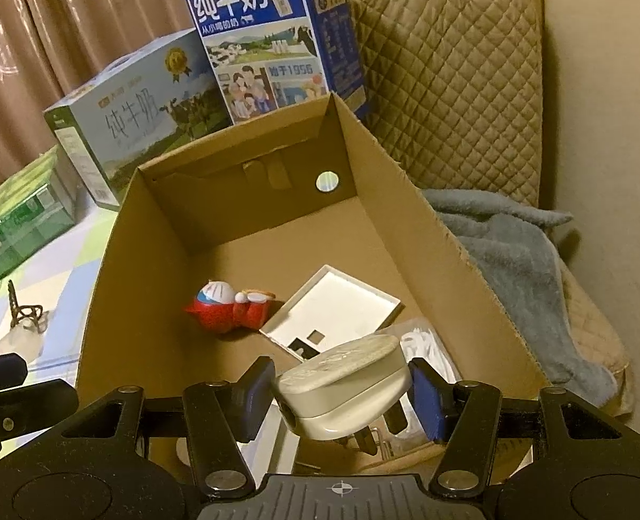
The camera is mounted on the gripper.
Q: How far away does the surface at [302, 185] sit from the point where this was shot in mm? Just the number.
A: 421
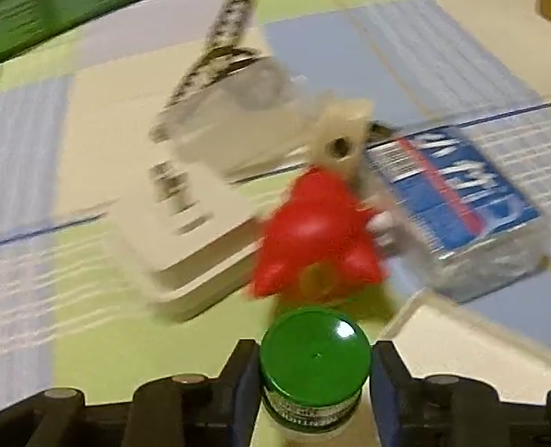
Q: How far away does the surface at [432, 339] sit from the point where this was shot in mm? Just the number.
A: 218
